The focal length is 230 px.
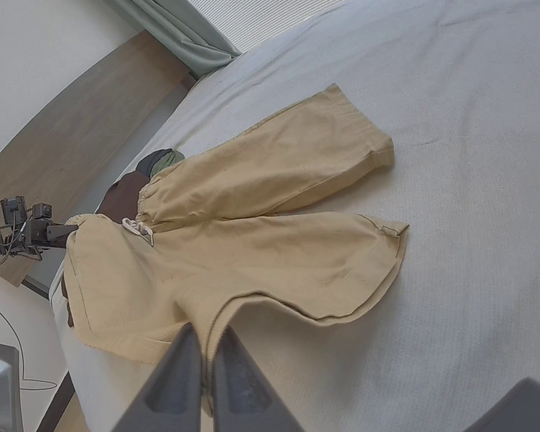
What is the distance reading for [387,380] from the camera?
0.448 feet

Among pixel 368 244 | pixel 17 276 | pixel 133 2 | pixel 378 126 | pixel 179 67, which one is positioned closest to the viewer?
pixel 368 244

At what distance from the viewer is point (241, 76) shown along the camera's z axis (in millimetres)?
759

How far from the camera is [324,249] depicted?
7.98 inches

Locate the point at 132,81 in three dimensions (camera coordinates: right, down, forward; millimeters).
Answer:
(-679, -707, 944)

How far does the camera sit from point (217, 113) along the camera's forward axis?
63.6 cm

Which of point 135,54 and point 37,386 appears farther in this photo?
point 135,54

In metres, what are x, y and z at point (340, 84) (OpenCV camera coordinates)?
(0.132, -0.221, 0.374)

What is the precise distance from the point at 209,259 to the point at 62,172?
913mm

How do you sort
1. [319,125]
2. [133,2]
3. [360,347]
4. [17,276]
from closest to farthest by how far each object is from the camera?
[360,347] → [319,125] → [17,276] → [133,2]

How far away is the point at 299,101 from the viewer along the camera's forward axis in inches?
15.50

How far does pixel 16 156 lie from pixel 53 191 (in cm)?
22.3

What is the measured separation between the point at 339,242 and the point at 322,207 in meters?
0.06

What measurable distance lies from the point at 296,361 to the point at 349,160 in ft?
0.62

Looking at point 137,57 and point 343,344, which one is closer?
point 343,344

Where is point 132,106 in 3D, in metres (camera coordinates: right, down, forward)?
(-0.670, -0.562, 0.951)

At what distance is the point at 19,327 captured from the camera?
1.797ft

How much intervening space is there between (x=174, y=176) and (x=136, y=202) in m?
0.14

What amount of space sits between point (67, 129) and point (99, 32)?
63.9cm

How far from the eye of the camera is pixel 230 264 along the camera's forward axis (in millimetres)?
245

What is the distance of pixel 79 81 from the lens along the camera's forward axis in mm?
736

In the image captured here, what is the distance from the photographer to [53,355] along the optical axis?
653mm

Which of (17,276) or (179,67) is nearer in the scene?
(17,276)
